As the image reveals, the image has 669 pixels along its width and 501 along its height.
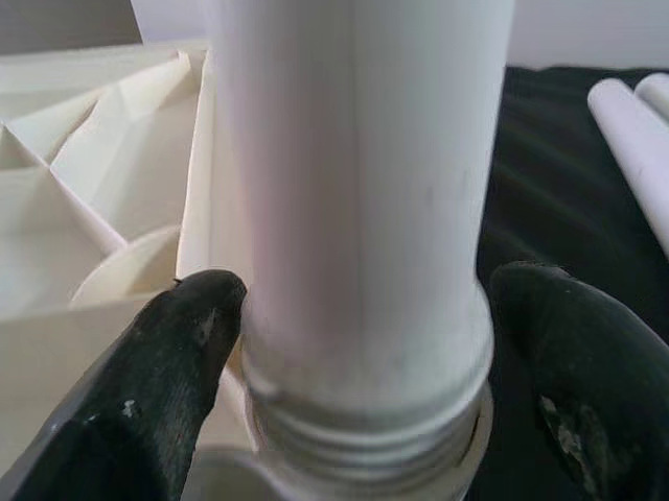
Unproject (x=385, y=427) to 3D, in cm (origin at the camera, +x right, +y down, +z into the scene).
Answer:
(0.8, 2.7, 6.2)

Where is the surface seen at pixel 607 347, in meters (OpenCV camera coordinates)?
(0.042, 0.016, 0.063)

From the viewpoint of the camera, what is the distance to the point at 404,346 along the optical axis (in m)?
0.06

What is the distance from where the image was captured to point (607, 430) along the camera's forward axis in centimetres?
6.0

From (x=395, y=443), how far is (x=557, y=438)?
2.8 cm

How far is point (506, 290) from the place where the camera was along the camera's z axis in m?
0.09

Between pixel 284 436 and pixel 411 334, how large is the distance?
30 millimetres

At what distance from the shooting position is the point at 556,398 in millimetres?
68

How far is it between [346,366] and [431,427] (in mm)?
18

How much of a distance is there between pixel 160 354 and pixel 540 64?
0.45m

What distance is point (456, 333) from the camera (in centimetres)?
6.9

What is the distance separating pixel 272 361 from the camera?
72mm

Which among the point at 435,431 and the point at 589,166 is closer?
the point at 435,431

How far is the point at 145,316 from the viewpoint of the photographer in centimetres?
7.0

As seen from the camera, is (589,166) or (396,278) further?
(589,166)

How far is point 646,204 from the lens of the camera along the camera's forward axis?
22.1cm

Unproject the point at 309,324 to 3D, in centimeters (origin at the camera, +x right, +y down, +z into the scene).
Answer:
(-0.4, 1.2, 6.3)

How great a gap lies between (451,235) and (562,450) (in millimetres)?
40

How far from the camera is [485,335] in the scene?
0.08 m
